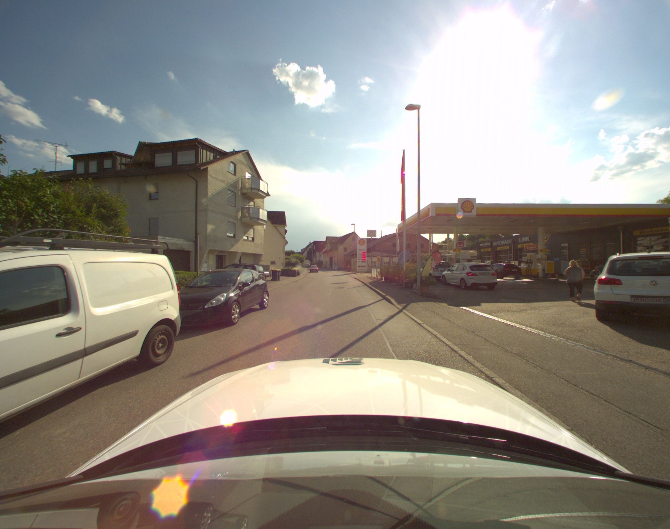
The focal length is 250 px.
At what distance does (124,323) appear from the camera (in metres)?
3.28

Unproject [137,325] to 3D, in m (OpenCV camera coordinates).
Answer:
(-2.82, 0.86, 3.50)

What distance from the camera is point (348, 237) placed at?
73.0m

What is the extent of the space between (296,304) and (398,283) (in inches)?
308

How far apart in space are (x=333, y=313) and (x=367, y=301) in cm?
284

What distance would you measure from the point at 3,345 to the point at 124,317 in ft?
3.77

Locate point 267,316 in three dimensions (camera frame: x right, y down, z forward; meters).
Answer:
(-2.19, 1.61, 7.63)

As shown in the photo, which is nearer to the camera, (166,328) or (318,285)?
(166,328)

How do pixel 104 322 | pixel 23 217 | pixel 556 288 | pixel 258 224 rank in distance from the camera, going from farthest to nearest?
pixel 258 224
pixel 556 288
pixel 23 217
pixel 104 322

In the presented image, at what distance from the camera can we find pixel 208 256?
68.1ft

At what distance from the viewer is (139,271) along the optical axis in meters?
3.70

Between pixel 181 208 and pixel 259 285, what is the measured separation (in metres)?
15.5

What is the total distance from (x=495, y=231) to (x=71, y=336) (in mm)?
30422

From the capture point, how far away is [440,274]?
19345mm

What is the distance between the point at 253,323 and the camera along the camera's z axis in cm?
666

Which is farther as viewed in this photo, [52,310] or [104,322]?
[104,322]

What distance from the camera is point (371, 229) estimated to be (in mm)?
27899

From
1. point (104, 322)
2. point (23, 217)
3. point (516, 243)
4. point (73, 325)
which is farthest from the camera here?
point (516, 243)

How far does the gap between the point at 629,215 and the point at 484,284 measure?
42.0ft

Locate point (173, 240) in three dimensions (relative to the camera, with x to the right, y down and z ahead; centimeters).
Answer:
(-1161, -159, 1755)

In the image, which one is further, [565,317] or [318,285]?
[318,285]

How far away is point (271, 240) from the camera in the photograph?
38.6 metres

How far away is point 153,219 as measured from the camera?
20.3 meters
